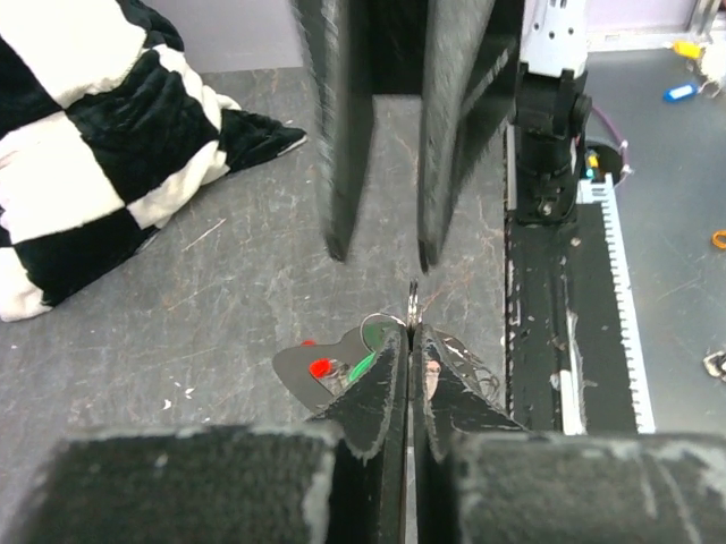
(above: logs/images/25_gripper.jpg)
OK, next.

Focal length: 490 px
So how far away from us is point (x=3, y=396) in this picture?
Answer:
0.589 m.
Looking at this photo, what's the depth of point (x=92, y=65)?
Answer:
0.596 m.
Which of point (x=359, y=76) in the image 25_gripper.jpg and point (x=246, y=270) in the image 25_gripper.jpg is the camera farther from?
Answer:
Point (x=246, y=270) in the image 25_gripper.jpg.
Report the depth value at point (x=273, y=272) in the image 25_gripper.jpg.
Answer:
0.610 m.
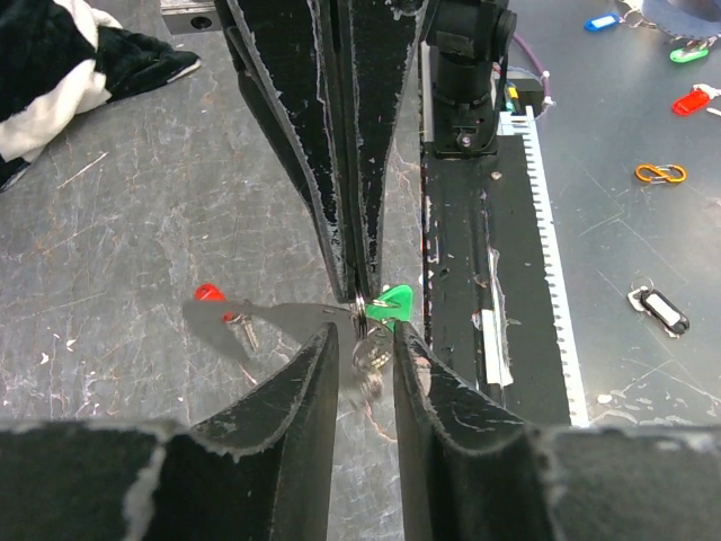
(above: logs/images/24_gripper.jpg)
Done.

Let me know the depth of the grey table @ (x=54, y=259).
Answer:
0.506 m.
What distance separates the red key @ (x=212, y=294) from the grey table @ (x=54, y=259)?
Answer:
0.180 m.
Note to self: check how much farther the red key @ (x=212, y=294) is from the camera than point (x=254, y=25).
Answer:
0.376 m.
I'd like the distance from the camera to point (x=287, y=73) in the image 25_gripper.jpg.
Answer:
0.863 m.
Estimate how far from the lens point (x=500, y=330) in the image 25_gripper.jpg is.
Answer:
0.500 m.
